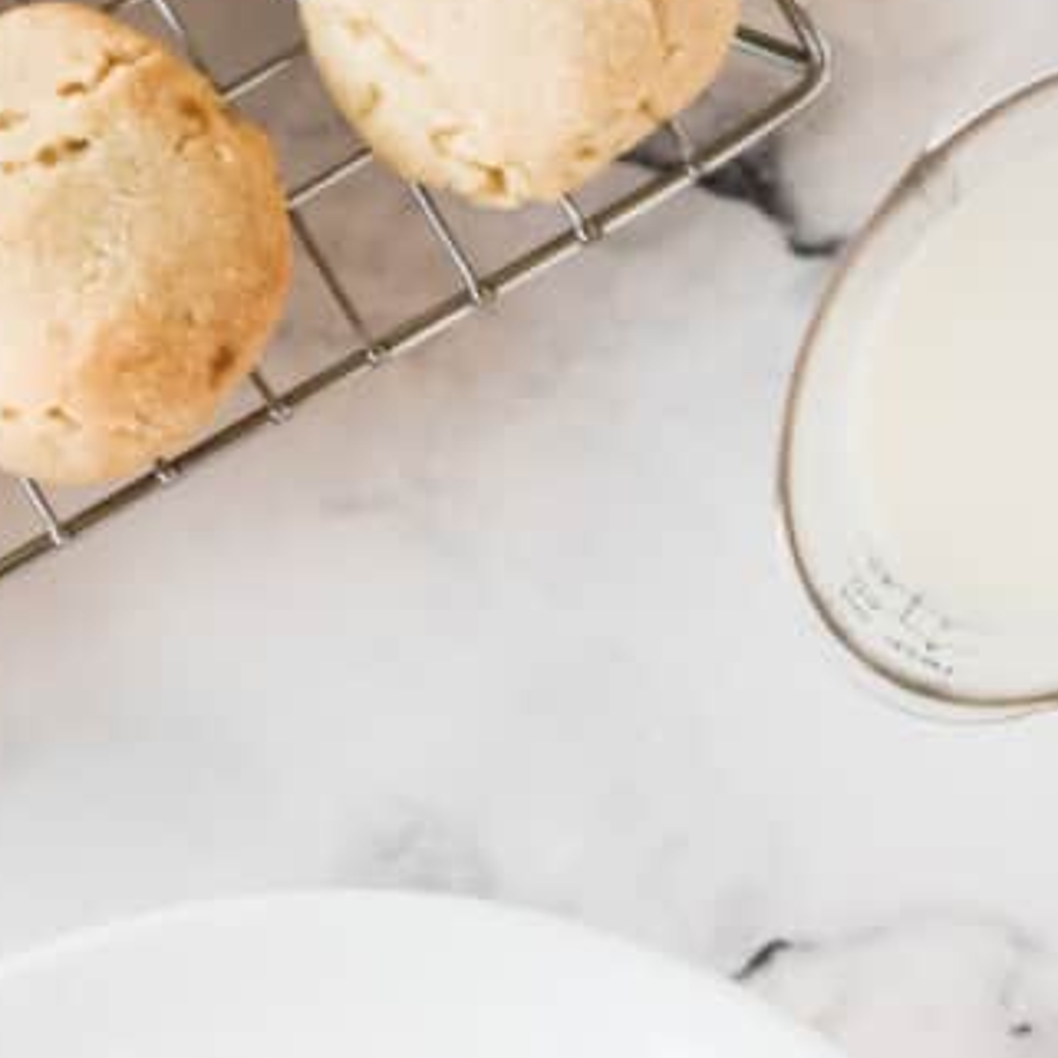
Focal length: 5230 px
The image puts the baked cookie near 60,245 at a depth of 21.4 in.
